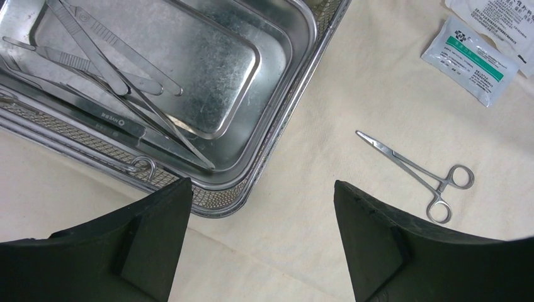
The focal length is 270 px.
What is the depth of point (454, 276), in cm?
5.6
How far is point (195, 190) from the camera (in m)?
0.19
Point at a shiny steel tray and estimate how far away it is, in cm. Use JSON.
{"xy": [260, 33], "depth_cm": 24.4}
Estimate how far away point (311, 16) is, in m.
0.20
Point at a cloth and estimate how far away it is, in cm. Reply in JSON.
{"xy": [379, 94], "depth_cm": 26.7}
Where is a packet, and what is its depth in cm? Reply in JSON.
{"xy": [458, 53], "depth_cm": 27.1}
